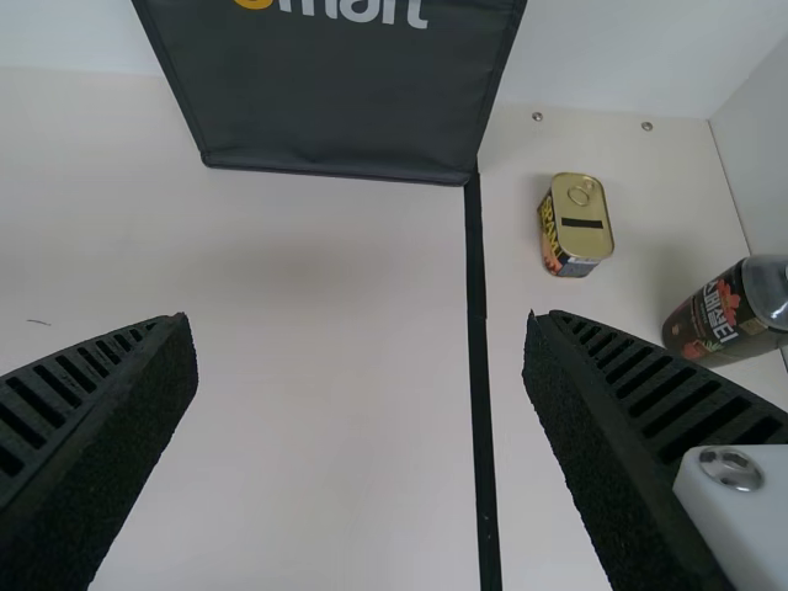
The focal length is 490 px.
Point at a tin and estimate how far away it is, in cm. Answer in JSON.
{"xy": [573, 209], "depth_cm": 48.2}
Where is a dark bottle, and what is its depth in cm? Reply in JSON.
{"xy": [734, 319], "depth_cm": 38.7}
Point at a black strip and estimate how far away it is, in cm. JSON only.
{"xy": [474, 246], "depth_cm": 50.8}
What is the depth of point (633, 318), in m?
0.487
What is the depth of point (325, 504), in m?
0.394
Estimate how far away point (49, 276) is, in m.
0.462
